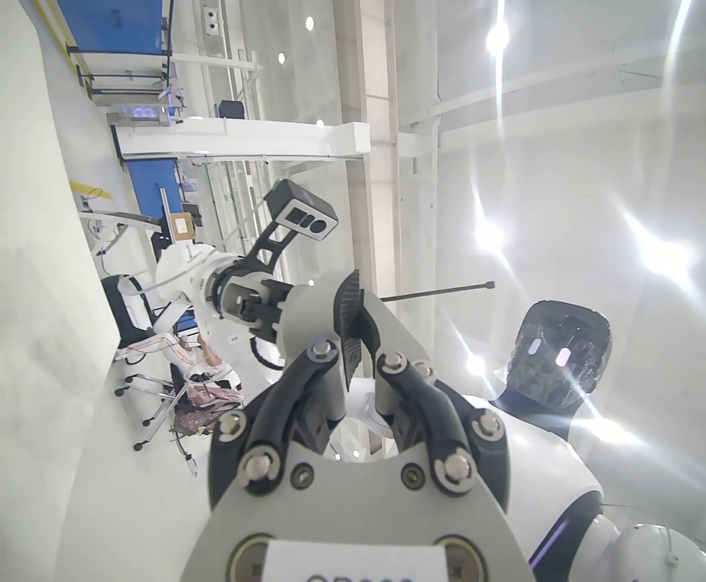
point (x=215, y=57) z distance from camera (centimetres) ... 390
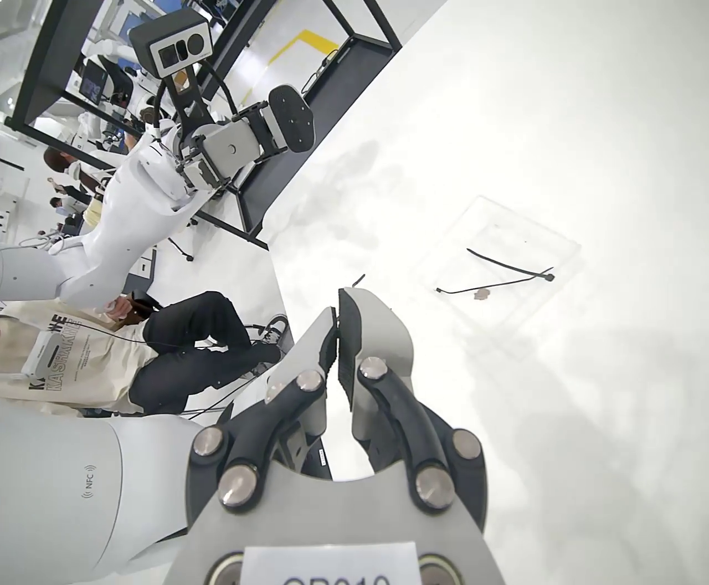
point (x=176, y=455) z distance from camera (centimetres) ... 40
